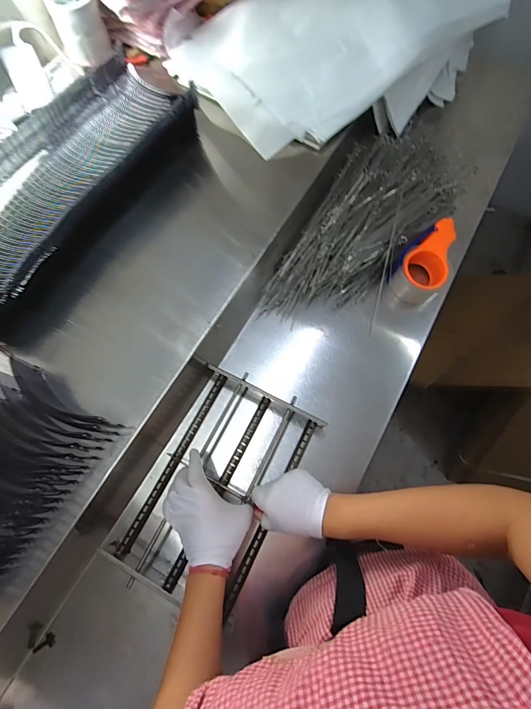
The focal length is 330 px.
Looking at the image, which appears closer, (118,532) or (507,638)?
(507,638)

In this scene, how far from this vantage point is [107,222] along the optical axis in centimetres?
51.2

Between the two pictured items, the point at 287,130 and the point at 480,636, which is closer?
the point at 480,636

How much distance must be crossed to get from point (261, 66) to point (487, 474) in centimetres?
131.9

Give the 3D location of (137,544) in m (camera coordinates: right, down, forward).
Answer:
(-0.206, 0.305, 0.535)

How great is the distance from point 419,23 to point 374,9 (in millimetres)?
91

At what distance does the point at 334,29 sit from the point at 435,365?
2.896 ft

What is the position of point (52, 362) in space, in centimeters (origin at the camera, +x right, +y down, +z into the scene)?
(-34.6, 1.3, 53.5)

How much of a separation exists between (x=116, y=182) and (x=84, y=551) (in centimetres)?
56.7

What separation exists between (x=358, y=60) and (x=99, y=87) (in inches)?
17.85

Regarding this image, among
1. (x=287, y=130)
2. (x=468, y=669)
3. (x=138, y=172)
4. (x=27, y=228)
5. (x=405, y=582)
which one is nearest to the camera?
(x=468, y=669)

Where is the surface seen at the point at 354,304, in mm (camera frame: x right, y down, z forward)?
(170, -95, 645)

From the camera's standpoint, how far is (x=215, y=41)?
25.37 inches

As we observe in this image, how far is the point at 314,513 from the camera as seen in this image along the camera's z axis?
0.434 metres

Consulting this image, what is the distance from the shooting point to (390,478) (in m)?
1.265

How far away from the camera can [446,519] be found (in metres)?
0.373

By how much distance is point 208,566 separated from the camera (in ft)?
1.340

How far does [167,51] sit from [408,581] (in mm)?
961

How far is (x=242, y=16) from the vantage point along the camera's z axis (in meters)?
0.658

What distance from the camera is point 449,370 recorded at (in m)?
1.010

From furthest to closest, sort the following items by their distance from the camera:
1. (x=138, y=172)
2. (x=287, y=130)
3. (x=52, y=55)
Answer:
(x=52, y=55) → (x=287, y=130) → (x=138, y=172)

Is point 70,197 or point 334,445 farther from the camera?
point 334,445

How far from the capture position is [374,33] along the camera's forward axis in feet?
1.988
